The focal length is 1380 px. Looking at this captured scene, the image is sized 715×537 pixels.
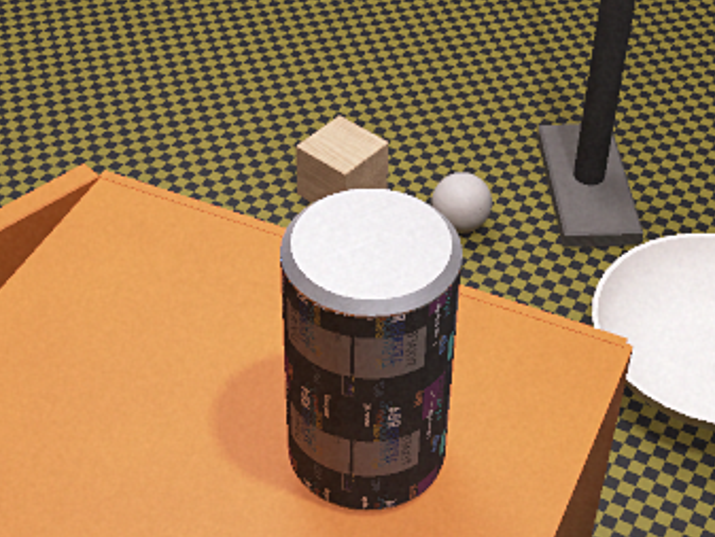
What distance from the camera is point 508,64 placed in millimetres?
1098

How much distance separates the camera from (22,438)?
58.8 centimetres

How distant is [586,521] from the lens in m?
0.676

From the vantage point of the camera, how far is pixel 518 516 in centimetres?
56.2

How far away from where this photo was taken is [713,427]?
0.796 metres

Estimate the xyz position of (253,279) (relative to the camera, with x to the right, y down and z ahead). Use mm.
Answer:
(-50, 5, 657)

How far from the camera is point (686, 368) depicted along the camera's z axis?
0.867m

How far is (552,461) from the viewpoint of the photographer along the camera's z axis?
582 millimetres

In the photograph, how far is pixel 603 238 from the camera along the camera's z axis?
943 mm

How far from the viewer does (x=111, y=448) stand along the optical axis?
0.584 metres
